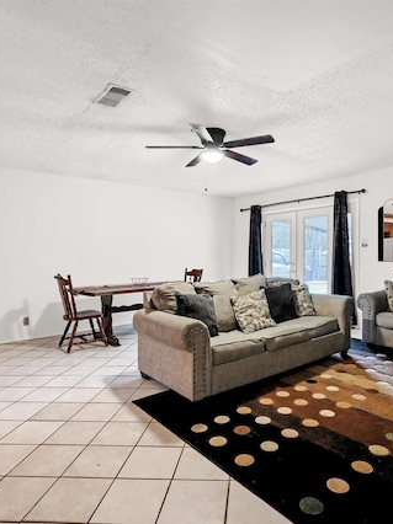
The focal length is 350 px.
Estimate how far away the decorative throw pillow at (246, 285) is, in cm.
386.3
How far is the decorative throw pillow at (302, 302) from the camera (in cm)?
399.0
